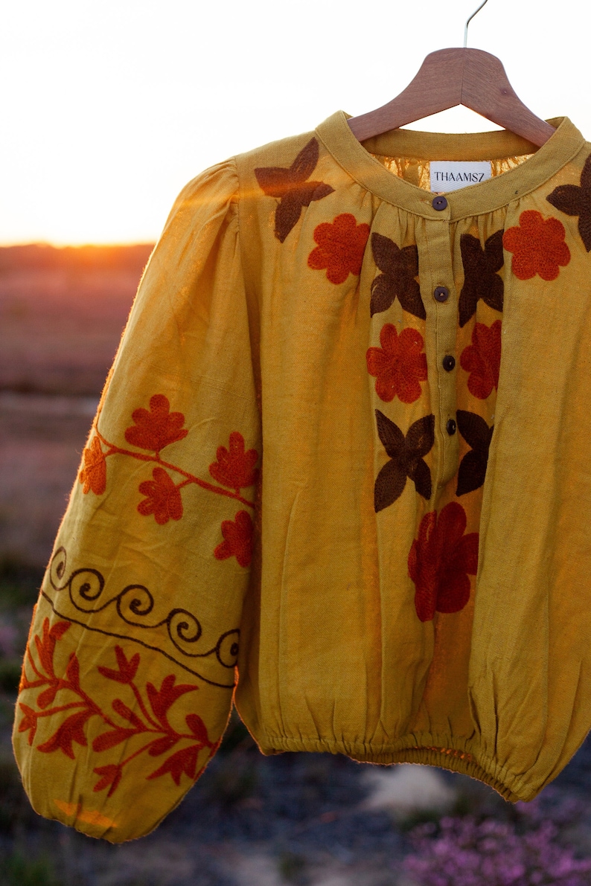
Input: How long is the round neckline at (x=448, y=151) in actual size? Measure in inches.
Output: Approx. 7.8 inches.
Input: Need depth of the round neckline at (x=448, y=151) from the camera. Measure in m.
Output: Approx. 0.909 meters.
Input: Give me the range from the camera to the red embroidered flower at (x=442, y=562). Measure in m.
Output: Approx. 0.898 meters.
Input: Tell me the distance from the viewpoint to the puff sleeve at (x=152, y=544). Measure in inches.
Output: Approx. 33.6 inches.
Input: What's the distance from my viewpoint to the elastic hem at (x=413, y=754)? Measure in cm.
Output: Approx. 91.2 centimeters.
